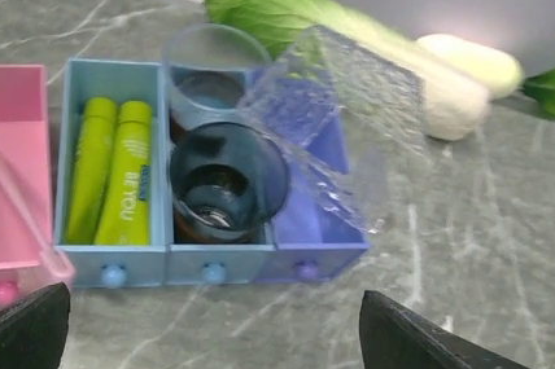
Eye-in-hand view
> Is the tool tip left of the compartment box at pixel 103,266? (Y/N)
N
> What distance separates the compartment box at pixel 103,266 from the camera? [cm]
35.7
